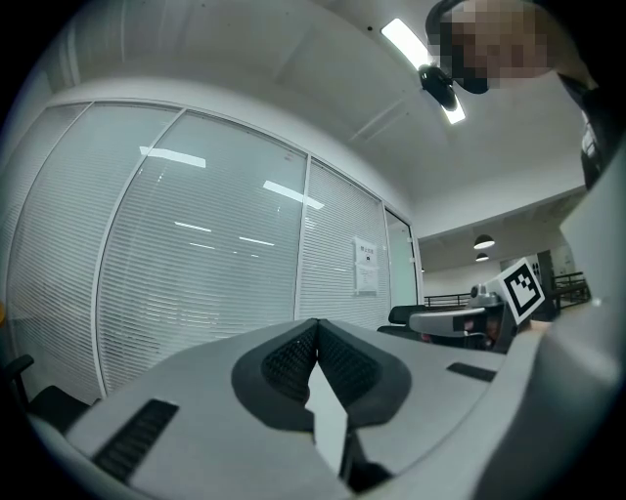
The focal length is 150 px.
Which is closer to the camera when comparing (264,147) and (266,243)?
(266,243)

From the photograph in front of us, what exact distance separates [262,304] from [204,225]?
50.6 cm

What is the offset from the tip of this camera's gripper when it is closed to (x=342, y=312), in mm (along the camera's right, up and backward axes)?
(202, -402, -907)

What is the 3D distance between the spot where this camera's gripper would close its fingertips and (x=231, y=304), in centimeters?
70.7

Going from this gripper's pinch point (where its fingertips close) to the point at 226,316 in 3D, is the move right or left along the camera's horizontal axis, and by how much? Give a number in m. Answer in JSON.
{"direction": "left", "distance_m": 0.430}

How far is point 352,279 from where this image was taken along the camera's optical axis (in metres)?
1.139

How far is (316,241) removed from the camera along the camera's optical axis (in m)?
1.011

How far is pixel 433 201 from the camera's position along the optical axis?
200.6cm

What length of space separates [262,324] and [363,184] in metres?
1.608

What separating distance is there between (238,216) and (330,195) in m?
0.763

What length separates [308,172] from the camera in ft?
3.609

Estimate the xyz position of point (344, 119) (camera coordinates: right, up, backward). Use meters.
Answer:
(0.403, 1.712, -1.541)

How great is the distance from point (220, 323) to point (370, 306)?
3.694 feet

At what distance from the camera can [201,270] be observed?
1.953 feet

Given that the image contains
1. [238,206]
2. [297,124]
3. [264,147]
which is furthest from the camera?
[297,124]

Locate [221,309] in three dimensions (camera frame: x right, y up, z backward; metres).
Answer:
(-0.442, -0.285, -0.611)

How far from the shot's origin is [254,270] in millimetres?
745

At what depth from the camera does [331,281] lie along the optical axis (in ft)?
3.323

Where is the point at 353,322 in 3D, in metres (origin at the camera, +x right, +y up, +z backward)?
(0.307, -0.568, -1.054)

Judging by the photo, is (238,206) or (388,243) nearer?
(238,206)

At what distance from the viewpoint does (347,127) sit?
162.3cm

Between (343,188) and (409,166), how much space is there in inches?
78.87

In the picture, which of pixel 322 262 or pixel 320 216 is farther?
pixel 320 216

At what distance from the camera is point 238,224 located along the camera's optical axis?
2.429ft

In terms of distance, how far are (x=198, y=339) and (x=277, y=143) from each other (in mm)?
1376

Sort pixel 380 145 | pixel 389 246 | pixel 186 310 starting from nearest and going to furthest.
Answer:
pixel 186 310 → pixel 389 246 → pixel 380 145

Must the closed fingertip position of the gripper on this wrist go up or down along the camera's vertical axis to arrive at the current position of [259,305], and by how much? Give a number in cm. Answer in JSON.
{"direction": "down", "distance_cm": 23.8}
